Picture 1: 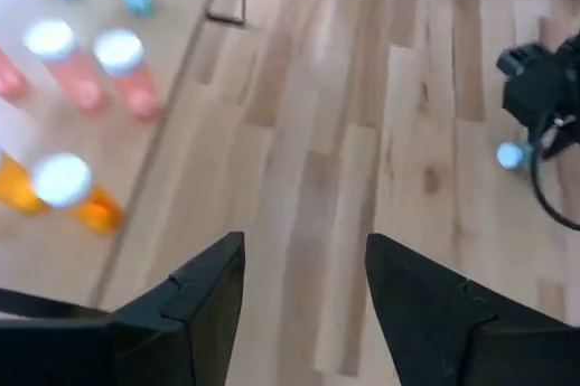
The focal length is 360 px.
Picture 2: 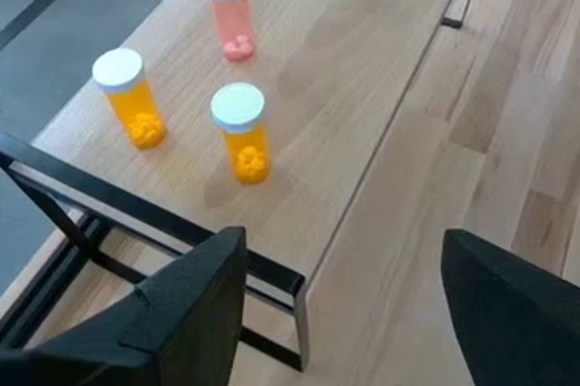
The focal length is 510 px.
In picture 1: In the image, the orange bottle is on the left.
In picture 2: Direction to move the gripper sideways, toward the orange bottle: left.
